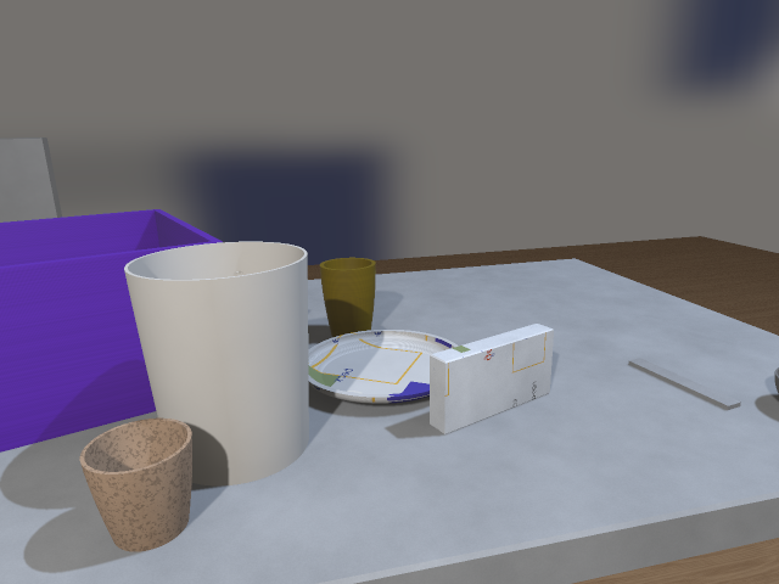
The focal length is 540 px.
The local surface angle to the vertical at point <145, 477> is 4 degrees.
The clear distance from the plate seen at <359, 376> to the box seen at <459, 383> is 0.016 m.
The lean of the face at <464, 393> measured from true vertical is 0 degrees.
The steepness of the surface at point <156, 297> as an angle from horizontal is 87 degrees.
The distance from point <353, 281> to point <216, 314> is 0.222 m.
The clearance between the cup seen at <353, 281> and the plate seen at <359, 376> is 0.013 m.
